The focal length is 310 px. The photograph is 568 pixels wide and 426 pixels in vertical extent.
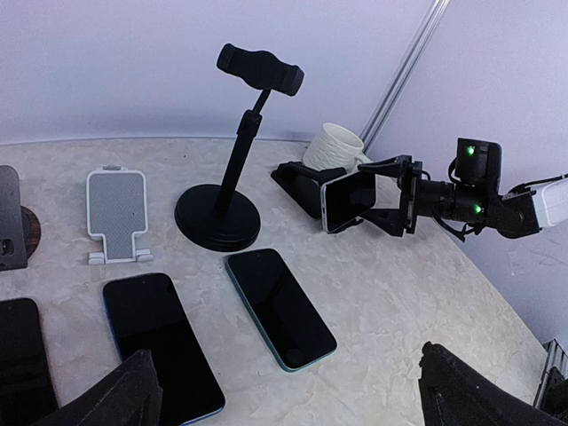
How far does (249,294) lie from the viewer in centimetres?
32.4

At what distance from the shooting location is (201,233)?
354 mm

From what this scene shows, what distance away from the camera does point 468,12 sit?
0.568 metres

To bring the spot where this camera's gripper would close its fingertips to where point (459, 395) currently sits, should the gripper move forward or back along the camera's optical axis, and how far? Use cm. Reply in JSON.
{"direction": "back", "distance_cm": 2.8}

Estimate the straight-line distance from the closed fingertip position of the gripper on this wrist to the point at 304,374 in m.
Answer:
0.215

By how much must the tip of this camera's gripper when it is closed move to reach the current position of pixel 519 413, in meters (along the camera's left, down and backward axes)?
(-0.053, -0.005, 0.047)

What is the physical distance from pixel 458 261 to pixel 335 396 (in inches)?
17.21

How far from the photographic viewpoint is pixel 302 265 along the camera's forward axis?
397mm

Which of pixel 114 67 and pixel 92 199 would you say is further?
pixel 114 67

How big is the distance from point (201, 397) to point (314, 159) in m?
0.456

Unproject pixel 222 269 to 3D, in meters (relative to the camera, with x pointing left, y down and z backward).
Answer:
(0.070, 0.063, -0.344)

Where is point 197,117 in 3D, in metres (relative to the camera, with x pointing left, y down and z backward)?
(0.160, -0.176, -0.543)

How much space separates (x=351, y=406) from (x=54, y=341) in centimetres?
28.2

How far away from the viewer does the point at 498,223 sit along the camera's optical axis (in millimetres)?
374

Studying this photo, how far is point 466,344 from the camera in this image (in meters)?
0.390

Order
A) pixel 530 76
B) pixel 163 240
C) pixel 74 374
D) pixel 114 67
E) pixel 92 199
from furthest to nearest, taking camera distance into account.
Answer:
pixel 530 76 → pixel 114 67 → pixel 163 240 → pixel 92 199 → pixel 74 374

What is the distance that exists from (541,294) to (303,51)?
0.737m

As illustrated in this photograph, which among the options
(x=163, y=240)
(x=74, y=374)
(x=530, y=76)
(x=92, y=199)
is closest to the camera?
(x=74, y=374)

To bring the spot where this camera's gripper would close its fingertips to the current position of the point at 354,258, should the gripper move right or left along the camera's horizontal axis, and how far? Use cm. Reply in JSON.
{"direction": "right", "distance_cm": 10.1}

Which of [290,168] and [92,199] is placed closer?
[92,199]

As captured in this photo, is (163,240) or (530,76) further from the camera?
(530,76)

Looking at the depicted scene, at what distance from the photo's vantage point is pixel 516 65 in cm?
51.1

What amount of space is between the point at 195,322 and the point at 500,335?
0.509 metres

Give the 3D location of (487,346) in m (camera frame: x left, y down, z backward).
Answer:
(-0.330, 0.216, -0.404)

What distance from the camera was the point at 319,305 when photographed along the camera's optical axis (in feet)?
1.169

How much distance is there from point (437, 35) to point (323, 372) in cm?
79.5

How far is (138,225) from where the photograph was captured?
0.303m
